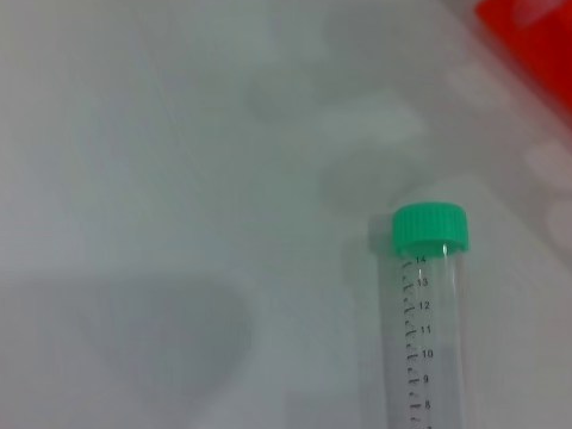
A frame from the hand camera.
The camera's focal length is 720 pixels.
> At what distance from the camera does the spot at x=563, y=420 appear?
20.5 centimetres.
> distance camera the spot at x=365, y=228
21.3 centimetres.
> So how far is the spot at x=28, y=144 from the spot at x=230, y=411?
9.1 centimetres.
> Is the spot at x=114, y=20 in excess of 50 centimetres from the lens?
No.
